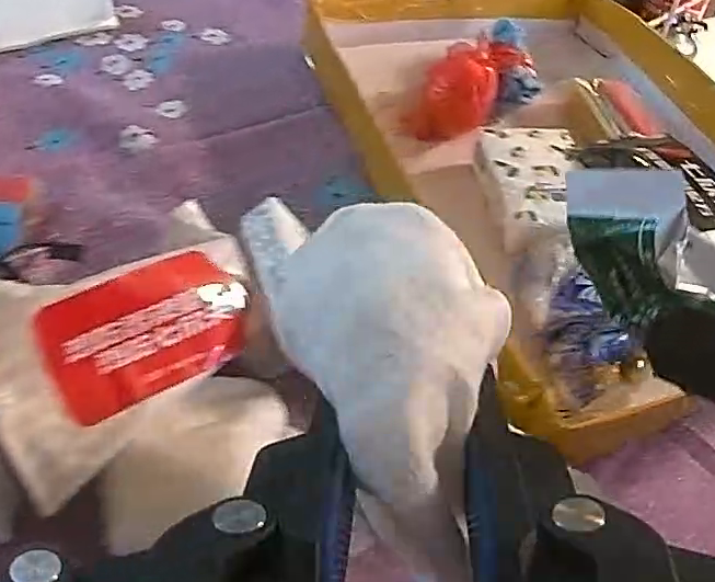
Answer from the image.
(1) depth of the spot at (x=119, y=470)
Give it in centimetres.
Solution: Close to 19.2 centimetres.
(2) depth from camera for the red-labelled pack at (x=142, y=337)
Give it in centimetres.
Solution: 20.8 centimetres.
(3) Find which of the spot at (x=285, y=230) and the spot at (x=66, y=521) lies farther from the camera.
Solution: The spot at (x=285, y=230), I'd say.
(4) Please verify whether the lens is less than 6 centimetres from the spot at (x=387, y=305). (yes/no)
Solution: no
(5) Say the depth of the spot at (x=382, y=84). Give it in centimetres.
Solution: About 39.8 centimetres from the camera.
